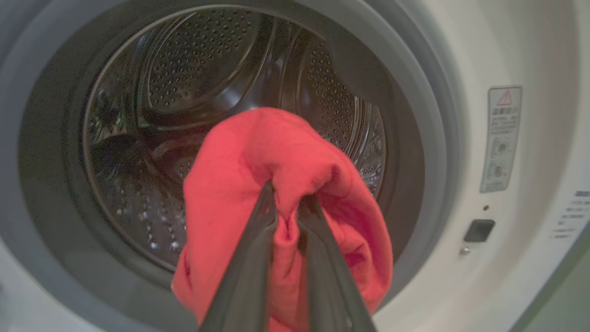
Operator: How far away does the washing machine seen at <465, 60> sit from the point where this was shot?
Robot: 0.13 meters.
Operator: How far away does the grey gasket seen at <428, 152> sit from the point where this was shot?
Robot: 0.15 meters.
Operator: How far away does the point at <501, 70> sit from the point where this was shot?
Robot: 0.14 meters.
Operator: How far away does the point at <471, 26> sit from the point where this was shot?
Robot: 0.12 meters.
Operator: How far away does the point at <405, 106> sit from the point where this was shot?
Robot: 0.15 meters.
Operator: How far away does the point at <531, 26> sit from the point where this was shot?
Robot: 0.12 meters.
